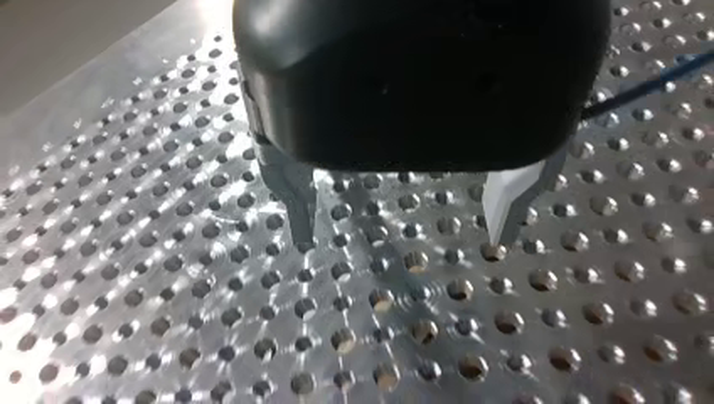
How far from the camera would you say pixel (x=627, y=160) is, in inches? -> 7.9
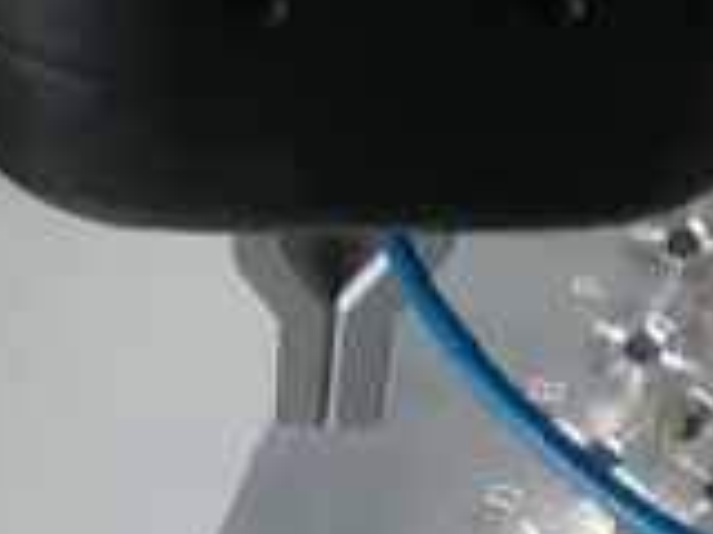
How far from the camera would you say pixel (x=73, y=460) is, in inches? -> 44.7
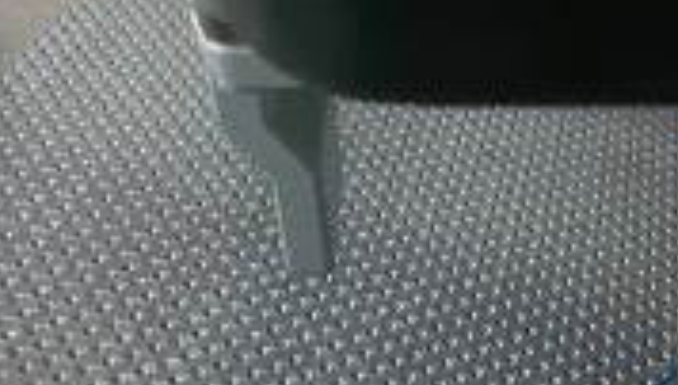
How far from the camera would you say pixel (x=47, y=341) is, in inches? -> 27.3
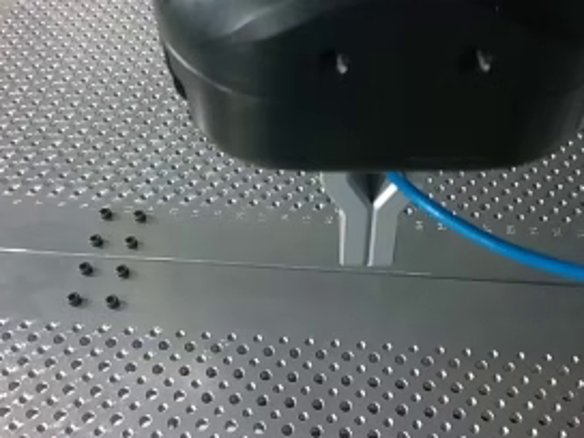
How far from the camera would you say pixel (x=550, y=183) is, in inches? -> 23.7
